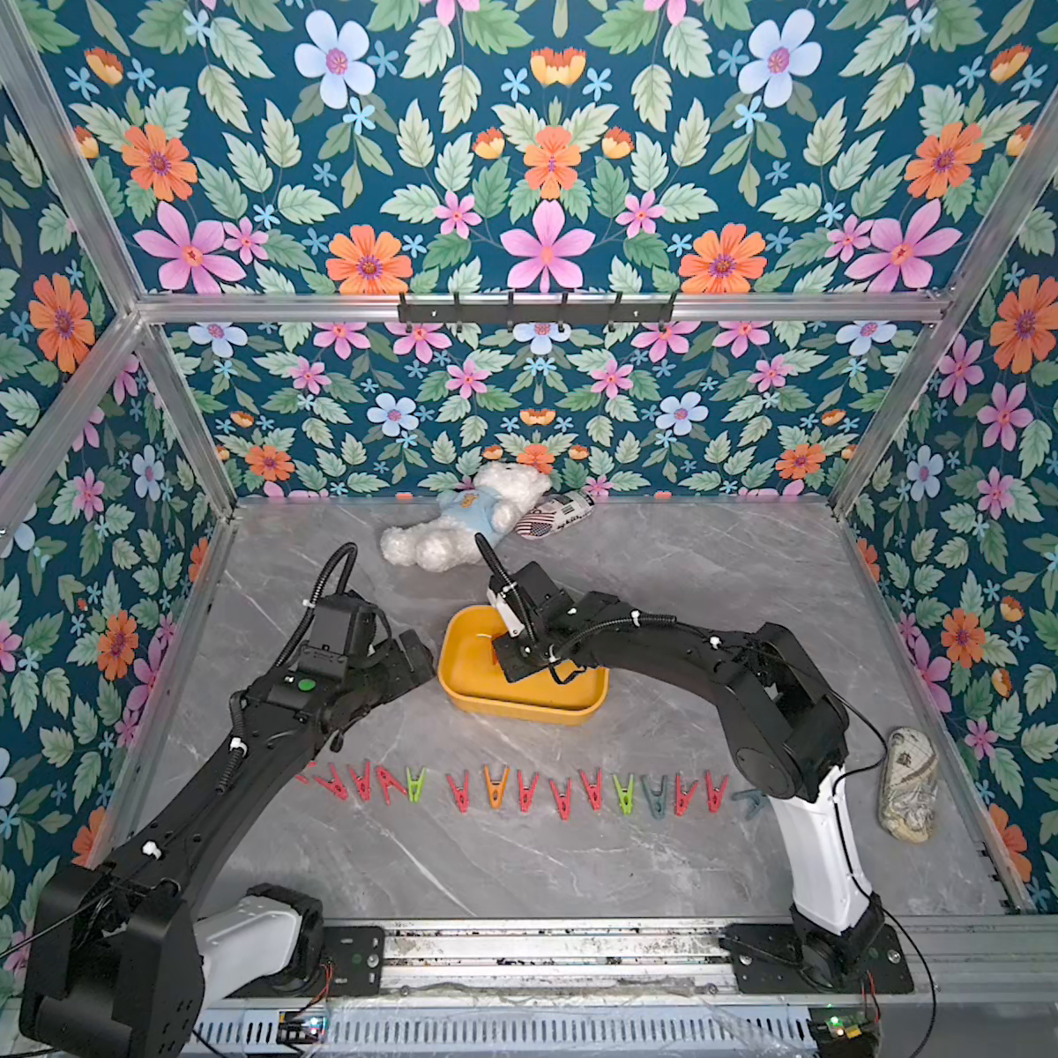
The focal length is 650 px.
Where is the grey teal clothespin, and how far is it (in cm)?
(656, 800), 86.1 cm
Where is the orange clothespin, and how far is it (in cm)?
(495, 787), 87.4 cm
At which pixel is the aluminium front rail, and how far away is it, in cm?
(1005, 960), 76.3 cm
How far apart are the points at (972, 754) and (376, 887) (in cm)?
86.2
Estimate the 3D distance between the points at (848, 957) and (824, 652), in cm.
48.1
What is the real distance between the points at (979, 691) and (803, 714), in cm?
56.1
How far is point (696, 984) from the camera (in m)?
0.738
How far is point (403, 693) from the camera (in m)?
0.760
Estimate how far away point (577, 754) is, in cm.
91.9
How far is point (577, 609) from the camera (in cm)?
74.6
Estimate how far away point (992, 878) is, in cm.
83.0
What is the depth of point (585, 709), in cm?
88.9
